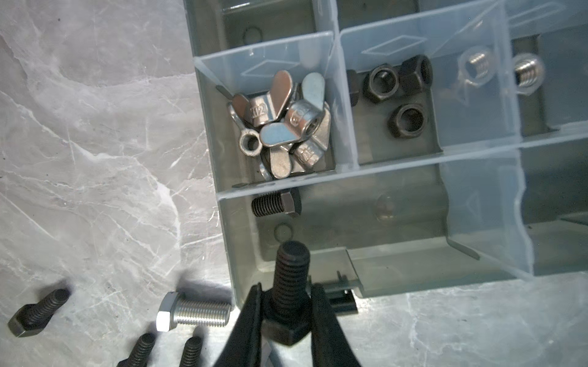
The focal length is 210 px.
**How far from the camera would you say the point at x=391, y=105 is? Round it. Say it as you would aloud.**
fifteen centimetres

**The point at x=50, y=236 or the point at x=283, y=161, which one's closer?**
the point at x=283, y=161

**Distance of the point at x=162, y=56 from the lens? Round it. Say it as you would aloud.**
sixteen centimetres

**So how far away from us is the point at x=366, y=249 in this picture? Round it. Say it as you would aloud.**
sixteen centimetres

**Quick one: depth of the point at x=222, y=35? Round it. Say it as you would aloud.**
fifteen centimetres

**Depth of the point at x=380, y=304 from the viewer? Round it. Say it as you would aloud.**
sixteen centimetres

